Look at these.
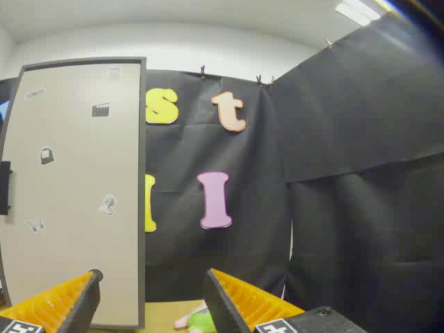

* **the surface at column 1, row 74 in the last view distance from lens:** 100.2 centimeters.
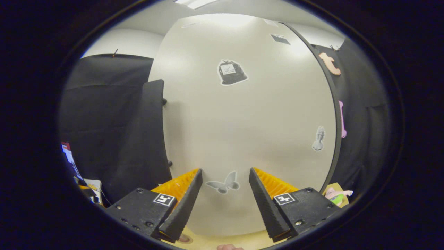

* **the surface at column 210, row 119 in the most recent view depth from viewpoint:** 18.1 centimeters.
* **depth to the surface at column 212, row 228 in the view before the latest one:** 111.9 centimeters.
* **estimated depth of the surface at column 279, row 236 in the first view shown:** 120.6 centimeters.
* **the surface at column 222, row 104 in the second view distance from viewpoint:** 18.0 centimeters.
